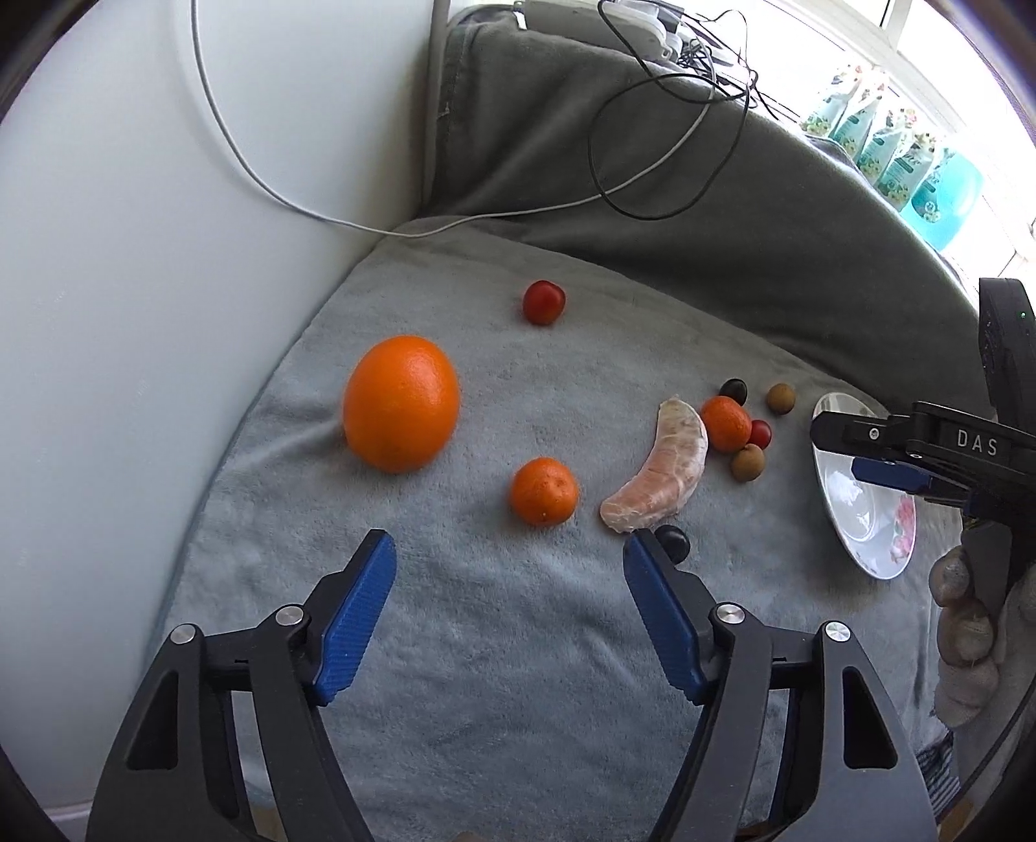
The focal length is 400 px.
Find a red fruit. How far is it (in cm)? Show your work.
Location: (544, 299)
Edges: (524, 294), (561, 312)
Size in the image = sqrt((561 - 524)^2 + (312 - 294)^2) = 41 px
Real size ≈ 3.0 cm
Depth = focal length * real size / size in the image = 400 * 3.0 / 41 = 29.3 cm
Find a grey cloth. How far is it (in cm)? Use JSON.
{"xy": [512, 703], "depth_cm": 16.6}
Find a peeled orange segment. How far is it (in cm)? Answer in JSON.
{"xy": [660, 489], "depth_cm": 22.1}
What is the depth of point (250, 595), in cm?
16.7
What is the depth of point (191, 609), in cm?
15.6
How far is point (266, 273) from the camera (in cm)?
19.9
